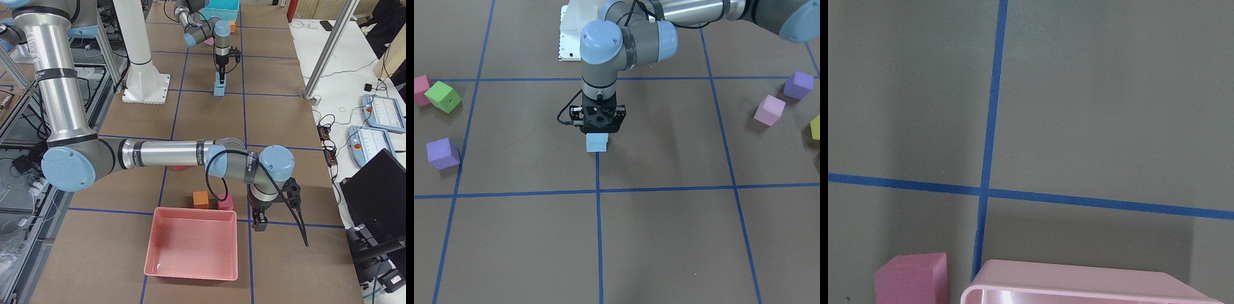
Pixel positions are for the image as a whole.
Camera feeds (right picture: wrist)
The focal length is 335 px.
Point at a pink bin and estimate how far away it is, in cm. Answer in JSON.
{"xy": [1080, 295], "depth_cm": 29.8}
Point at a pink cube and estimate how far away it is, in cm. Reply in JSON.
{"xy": [912, 289], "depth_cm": 33.8}
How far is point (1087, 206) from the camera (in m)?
0.403
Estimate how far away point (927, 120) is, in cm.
39.6
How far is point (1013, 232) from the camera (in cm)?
40.2
